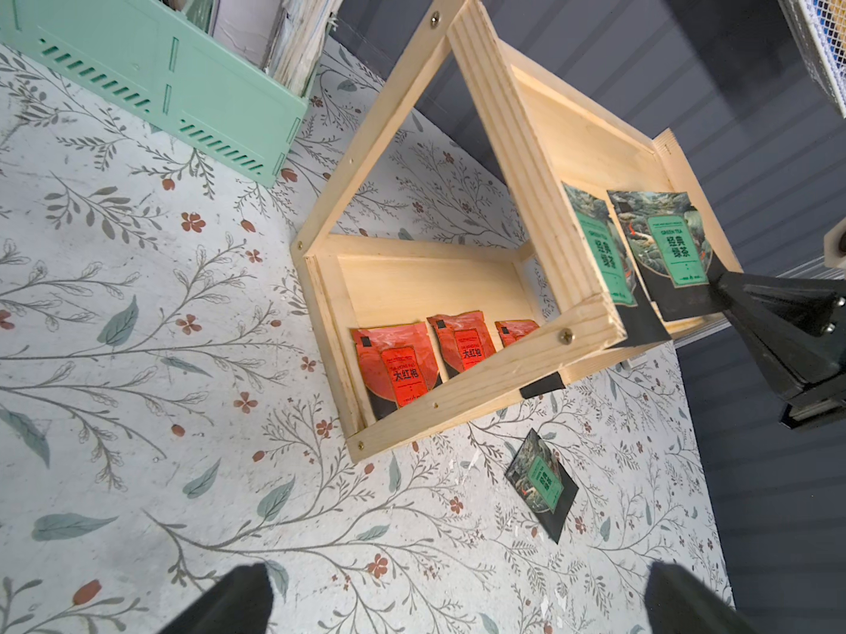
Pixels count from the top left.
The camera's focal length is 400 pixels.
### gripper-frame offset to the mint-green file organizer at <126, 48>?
I'd say 21.6 centimetres to the left, 13.9 centimetres up and 26.0 centimetres forward.

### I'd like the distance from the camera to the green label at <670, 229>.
Looks like 29.1 centimetres.

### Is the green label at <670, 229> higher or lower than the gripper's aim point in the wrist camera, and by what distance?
It's 3.4 centimetres up.

